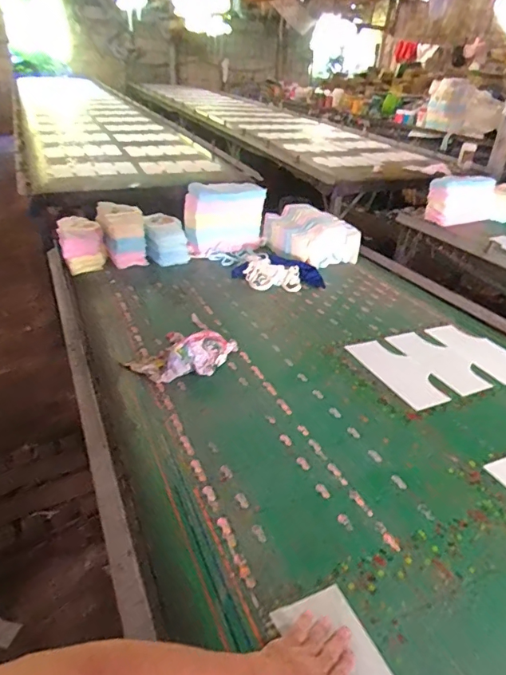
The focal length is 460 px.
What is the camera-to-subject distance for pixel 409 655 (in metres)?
0.628

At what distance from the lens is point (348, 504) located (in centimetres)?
83.9

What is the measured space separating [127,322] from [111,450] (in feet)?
1.609

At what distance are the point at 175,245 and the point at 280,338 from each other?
637 mm

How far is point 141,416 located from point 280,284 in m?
0.776

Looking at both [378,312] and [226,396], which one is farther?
[378,312]

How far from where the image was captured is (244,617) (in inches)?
26.06

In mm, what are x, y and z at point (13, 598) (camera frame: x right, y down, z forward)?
(-790, 861, 1511)

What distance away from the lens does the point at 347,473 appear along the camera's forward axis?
90.3cm

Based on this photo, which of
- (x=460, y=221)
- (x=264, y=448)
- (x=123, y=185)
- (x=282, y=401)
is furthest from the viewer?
(x=123, y=185)

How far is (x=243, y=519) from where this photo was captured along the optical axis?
804 mm

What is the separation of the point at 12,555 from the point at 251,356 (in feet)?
3.793

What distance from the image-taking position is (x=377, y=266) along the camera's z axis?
1.836 meters

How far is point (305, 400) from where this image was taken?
3.597ft

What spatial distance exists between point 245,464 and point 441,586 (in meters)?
0.391

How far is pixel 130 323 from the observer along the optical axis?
137.4 cm

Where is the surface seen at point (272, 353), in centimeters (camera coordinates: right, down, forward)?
(5.4, 4.5, 127.1)

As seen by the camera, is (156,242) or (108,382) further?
(156,242)

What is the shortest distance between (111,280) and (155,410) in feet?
2.390

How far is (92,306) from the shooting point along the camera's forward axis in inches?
57.42

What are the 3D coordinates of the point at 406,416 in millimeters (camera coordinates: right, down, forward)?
(358, 183, 1068)

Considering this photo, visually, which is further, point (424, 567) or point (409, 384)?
point (409, 384)

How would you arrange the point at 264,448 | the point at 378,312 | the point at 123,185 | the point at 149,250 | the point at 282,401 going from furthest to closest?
1. the point at 123,185
2. the point at 149,250
3. the point at 378,312
4. the point at 282,401
5. the point at 264,448
